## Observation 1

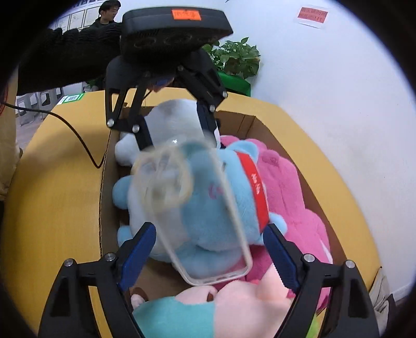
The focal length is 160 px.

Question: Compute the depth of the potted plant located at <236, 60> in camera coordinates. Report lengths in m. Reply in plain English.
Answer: Looks like 0.892m.

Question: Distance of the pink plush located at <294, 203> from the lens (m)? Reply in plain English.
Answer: It's 0.219m away.

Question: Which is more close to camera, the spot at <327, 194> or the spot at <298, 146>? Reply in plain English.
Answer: The spot at <327, 194>, it seems.

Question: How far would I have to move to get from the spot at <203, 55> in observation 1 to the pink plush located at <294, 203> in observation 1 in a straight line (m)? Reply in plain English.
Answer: Straight line: 0.241m.

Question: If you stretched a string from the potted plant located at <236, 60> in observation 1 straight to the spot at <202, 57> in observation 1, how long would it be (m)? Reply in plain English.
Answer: Around 1.034m.

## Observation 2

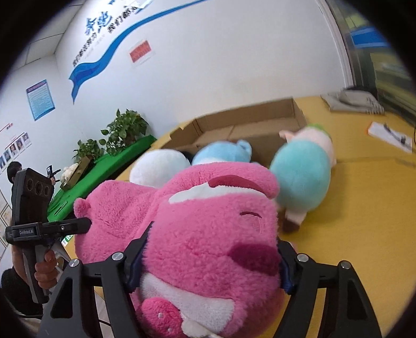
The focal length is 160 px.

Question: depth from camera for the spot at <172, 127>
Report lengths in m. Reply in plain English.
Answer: It's about 1.321m away.

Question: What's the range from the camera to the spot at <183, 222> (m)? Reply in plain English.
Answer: 0.090m or so.

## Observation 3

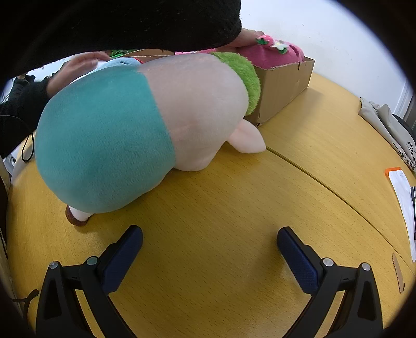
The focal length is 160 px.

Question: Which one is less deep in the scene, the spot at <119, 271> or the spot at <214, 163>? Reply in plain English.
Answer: Pretty sure it's the spot at <119, 271>.

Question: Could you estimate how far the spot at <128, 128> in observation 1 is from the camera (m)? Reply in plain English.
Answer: The depth is 0.142m.

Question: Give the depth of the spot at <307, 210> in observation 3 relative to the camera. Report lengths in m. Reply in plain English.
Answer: That's 0.121m.

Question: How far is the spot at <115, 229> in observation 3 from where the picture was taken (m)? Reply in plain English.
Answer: 0.113m, roughly.

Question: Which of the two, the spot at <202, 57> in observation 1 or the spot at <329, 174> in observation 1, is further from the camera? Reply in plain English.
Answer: The spot at <329, 174> in observation 1 is farther.

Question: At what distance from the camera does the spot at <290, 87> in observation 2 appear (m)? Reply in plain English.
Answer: Roughly 0.829m.

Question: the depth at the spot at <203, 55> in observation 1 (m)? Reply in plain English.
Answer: Maybe 0.150m.

